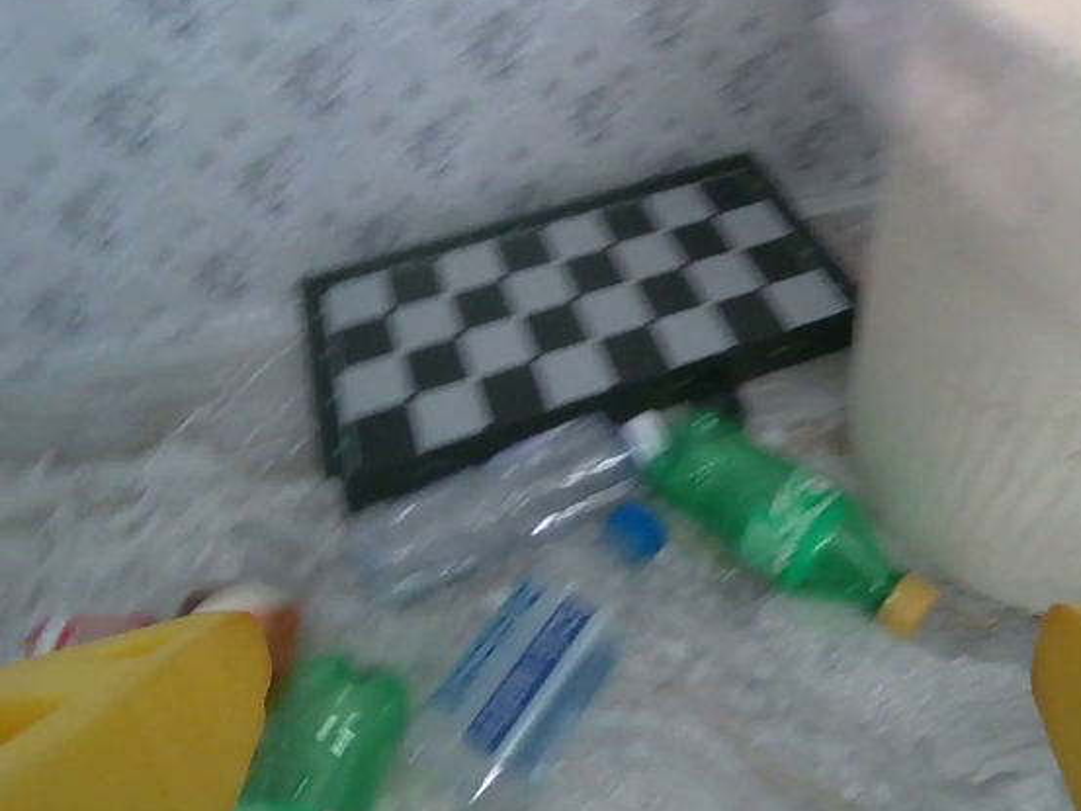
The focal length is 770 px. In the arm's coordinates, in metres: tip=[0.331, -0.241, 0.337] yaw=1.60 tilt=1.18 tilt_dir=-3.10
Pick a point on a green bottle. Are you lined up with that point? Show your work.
Green bottle: pixel (753, 511)
Where the gripper would land, going straight down: below the image
Error right in the image ~ 0.047 m
Error up in the image ~ 0.170 m
Image right, in the arm's axes = (cos(yaw), sin(yaw)) = (cos(1.60), sin(1.60)) = (-0.029, 1.000)
Image up, in the arm's axes = (-sin(yaw), cos(yaw)) = (-1.000, -0.029)
Move = error right * image right + error up * image up = 0.047 * (-0.029, 1.000) + 0.170 * (-1.000, -0.029) = (-0.171, 0.042) m
Target = tip + move = (0.331, -0.241) + (-0.171, 0.042) = (0.160, -0.199) m
Distance to move = sqrt((-0.171)**2 + 0.042**2) = 0.176 m
Lined up (within 0.02 m)? 0.176 >= 0.02, so no
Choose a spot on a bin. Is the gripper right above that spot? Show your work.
Bin: pixel (1058, 384)
Where the gripper would land, going straight down: below the image
Error right in the image ~ 0.142 m
Error up in the image ~ 0.140 m
Image right, in the arm's axes = (cos(yaw), sin(yaw)) = (cos(1.60), sin(1.60)) = (-0.029, 1.000)
Image up, in the arm's axes = (-sin(yaw), cos(yaw)) = (-1.000, -0.029)
Move = error right * image right + error up * image up = 0.142 * (-0.029, 1.000) + 0.140 * (-1.000, -0.029) = (-0.144, 0.138) m
Target = tip + move = (0.331, -0.241) + (-0.144, 0.138) = (0.187, -0.103) m
Distance to move = sqrt((-0.144)**2 + 0.138**2) = 0.199 m
Lined up (within 0.02 m)? 0.199 >= 0.02, so no
